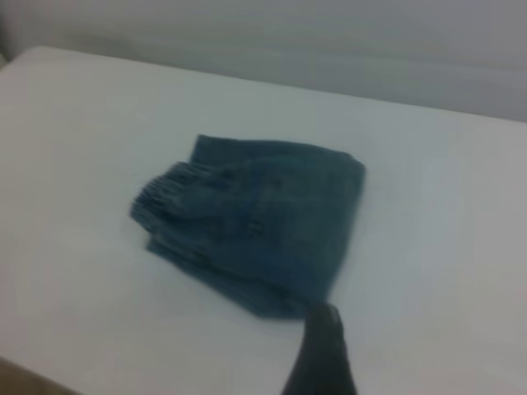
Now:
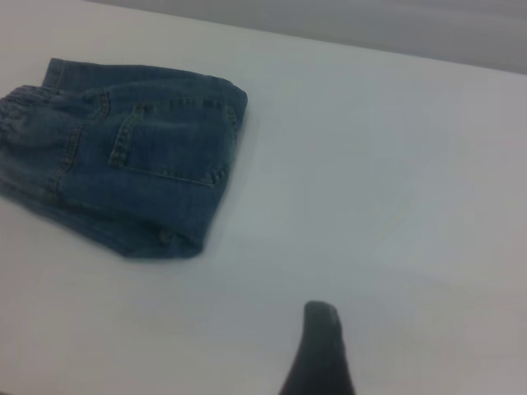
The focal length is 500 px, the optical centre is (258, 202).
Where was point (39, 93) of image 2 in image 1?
[191, 169]
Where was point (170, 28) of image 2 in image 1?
[296, 100]
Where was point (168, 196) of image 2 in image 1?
[294, 264]
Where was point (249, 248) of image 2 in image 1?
[366, 317]
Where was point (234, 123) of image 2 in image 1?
[352, 195]
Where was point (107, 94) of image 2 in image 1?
[244, 169]
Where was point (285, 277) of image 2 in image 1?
[399, 347]
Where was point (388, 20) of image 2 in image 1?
[506, 88]
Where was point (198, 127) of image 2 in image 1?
[321, 201]
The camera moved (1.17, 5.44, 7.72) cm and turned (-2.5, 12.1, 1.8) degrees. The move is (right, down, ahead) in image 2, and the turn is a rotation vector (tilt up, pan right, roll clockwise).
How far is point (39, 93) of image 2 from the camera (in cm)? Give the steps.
In image 1: (191, 169)
Lens distortion: small
With the camera's turn undone = (191, 169) rotated by (2.5, -12.1, -1.8) degrees = (77, 149)
Disparity in y = 149 - 93 = 56 px
Pixels from centre = 149 - 202 = -53 px
Depth = (focal length × move down - pixels from centre × move ahead) / disparity = (500 × 5.44 - (-53) × 7.72) / 56 = (2720 - (-409.16)) / 56 = 3129.16 / 56 = 55.9 cm
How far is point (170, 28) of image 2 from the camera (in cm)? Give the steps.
In image 1: (296, 100)
Lens distortion: small
With the camera's turn undone = (296, 100) rotated by (2.5, -12.1, -1.8) degrees = (186, 77)
Disparity in y = 77 - 28 = 49 px
Pixels from centre = 77 - 202 = -125 px
Depth = (focal length × move down - pixels from centre × move ahead) / disparity = (500 × 5.44 - (-125) × 7.72) / 49 = (2720 - (-965)) / 49 = 3685 / 49 = 75.2 cm
